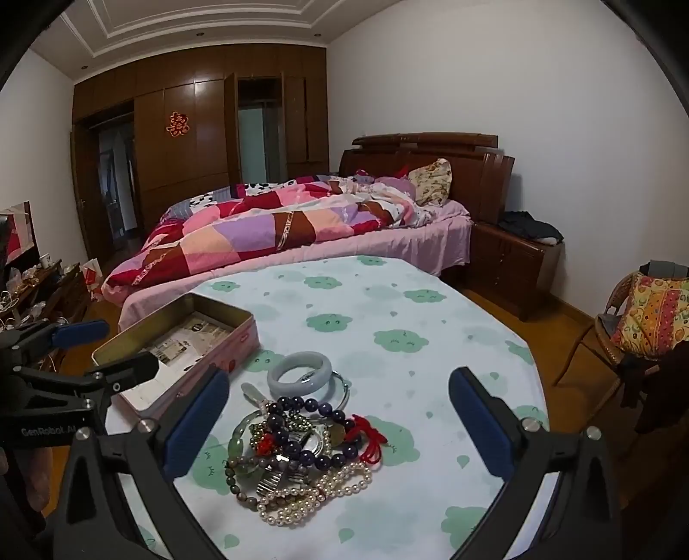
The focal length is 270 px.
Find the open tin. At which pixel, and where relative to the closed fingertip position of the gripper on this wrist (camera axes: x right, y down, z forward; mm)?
[181,344], offset (-226, 37, 202)

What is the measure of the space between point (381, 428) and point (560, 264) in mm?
1797

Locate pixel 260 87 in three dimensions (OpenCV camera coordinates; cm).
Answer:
(-106.5, -291.1, 275.9)

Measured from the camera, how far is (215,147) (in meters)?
2.706

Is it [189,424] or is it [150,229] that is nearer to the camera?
[189,424]

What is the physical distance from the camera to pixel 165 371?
280 millimetres

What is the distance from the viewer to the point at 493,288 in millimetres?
1442

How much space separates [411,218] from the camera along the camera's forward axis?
4.452 ft

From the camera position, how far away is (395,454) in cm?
19.7

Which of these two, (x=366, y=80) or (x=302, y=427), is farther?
(x=366, y=80)

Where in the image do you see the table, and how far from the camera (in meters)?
(387, 301), 0.421 meters

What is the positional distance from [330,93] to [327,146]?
2.744ft

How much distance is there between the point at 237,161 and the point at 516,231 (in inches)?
115.78

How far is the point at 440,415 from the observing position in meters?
0.228

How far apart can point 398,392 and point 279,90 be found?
3706 millimetres

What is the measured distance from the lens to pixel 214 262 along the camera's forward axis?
93.4cm

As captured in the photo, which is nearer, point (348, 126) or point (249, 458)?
point (249, 458)

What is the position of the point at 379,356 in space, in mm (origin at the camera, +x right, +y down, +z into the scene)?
(53, 77, 317)

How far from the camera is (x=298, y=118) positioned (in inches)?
116.97
